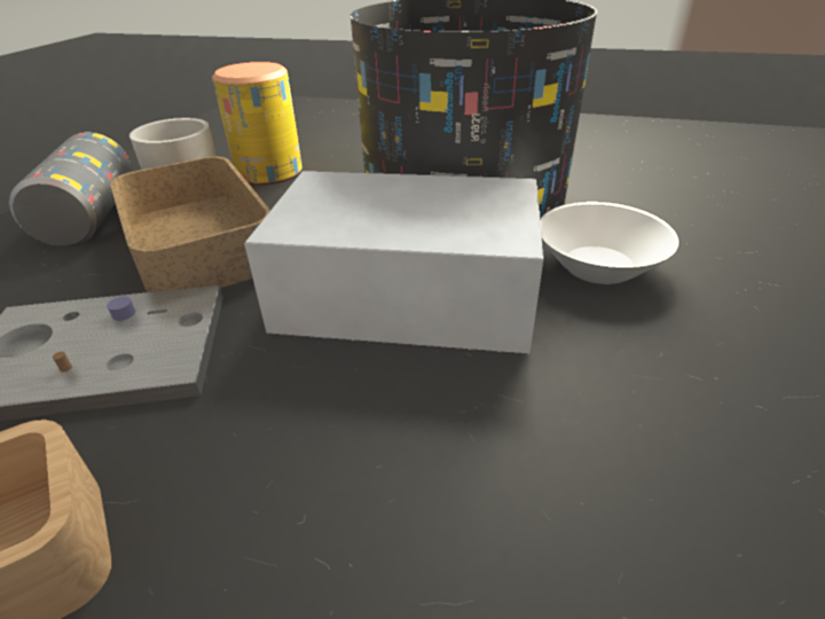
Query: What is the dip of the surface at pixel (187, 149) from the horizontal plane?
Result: ~90°
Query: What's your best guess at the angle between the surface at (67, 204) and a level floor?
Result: ~90°
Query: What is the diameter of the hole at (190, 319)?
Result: ~0.6 in
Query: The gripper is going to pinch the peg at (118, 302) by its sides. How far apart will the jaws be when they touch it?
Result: ~0.6 in
